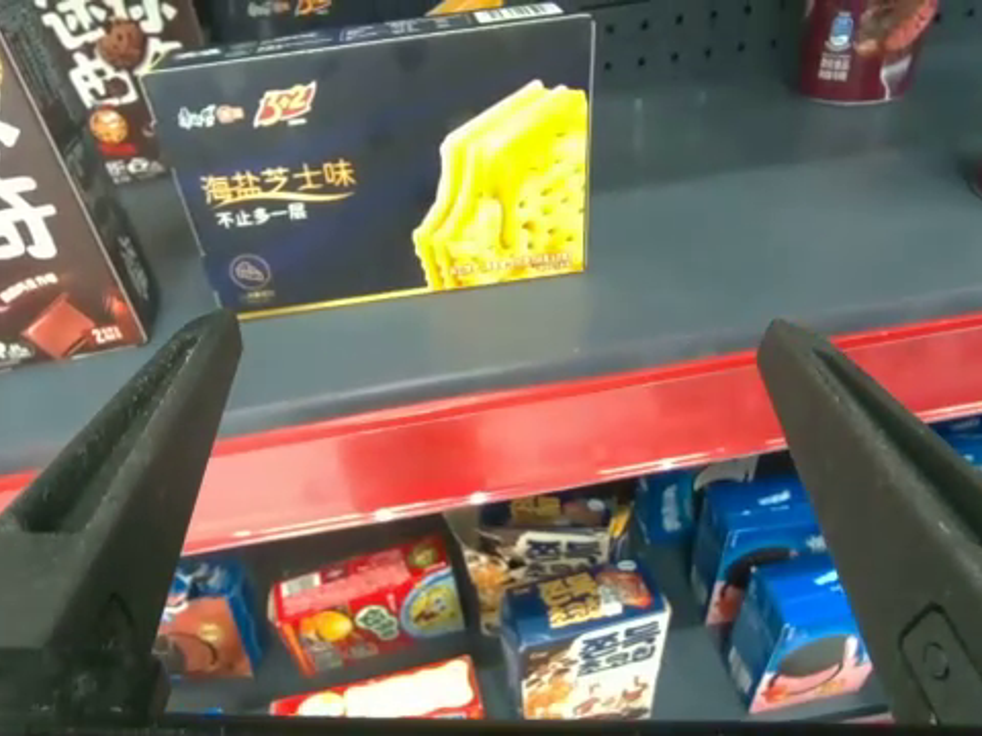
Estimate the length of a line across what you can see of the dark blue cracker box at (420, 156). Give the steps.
Real size ≈ 16.1 cm
Edge pixels: (180, 188), (590, 134)
Size in the image = √((590 - 180)² + (188 - 134)²) = 414 px
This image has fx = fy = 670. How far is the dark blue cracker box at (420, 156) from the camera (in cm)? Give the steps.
Depth = focal length · real size / size in the image = 670 · 16.1 / 414 = 26.1 cm
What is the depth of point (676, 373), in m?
0.253
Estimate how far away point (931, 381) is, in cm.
26.5
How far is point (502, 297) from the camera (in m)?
0.293
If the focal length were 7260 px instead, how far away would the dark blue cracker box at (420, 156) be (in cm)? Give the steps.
Depth = focal length · real size / size in the image = 7260 · 16.1 / 414 = 282.3 cm
